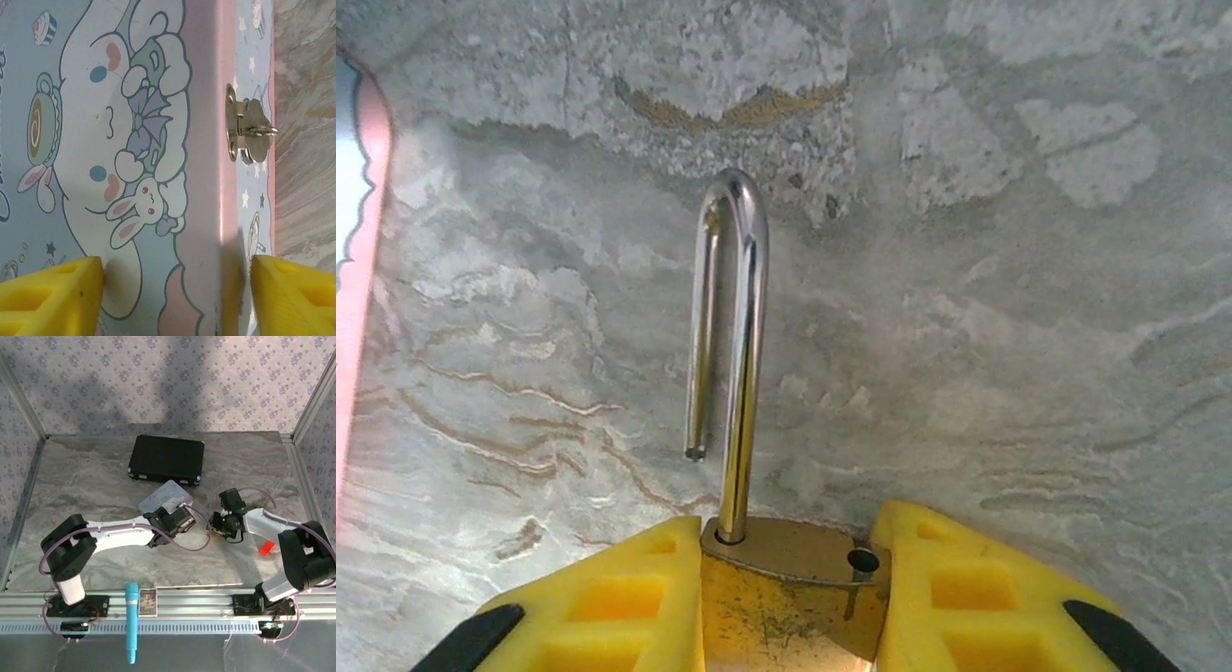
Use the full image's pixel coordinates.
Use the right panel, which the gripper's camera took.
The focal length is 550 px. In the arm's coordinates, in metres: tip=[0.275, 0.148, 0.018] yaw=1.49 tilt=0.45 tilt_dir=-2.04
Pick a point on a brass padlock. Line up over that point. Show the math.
Brass padlock: at (792, 602)
Going straight down, the gripper lands at: (792, 543)
Gap right in the image ≈ 0.007 m
Gap up in the image ≈ 0.004 m
Image right, in the arm's axes = (cos(yaw), sin(yaw)) = (cos(1.49), sin(1.49)) = (0.081, 0.997)
Image up, in the arm's axes = (-sin(yaw), cos(yaw)) = (-0.997, 0.081)
Move = gap right × image right + gap up × image up = 0.007 × (0.081, 0.997) + 0.004 × (-0.997, 0.081) = (-0.003, 0.007) m
New position = tip + move = (0.275, 0.148) + (-0.003, 0.007) = (0.272, 0.155) m
Length of the move = √((-0.003)² + 0.007²) = 0.008 m
Lined up to begin with (within 0.02 m)? 0.008 < 0.02, so yes
